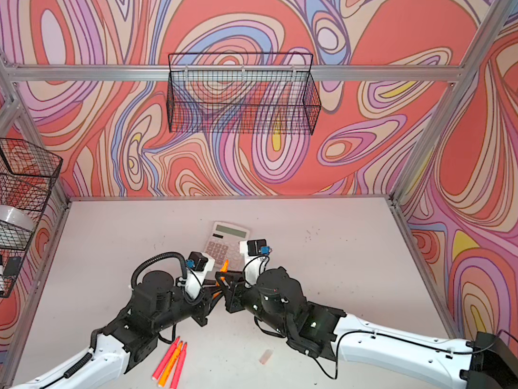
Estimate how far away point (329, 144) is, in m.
1.139
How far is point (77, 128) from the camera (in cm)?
106.8
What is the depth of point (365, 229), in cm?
116.5
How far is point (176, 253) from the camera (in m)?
0.599
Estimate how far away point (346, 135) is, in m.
1.111
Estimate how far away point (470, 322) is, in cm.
92.4
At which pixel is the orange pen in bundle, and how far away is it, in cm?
(175, 353), 86.9 cm
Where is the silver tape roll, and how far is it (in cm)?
(3, 226), 70.9 cm
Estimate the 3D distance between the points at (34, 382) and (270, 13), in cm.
91.0
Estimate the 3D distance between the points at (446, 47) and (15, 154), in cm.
119.0
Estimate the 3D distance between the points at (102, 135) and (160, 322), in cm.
68.3
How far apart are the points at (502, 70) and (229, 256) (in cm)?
82.3
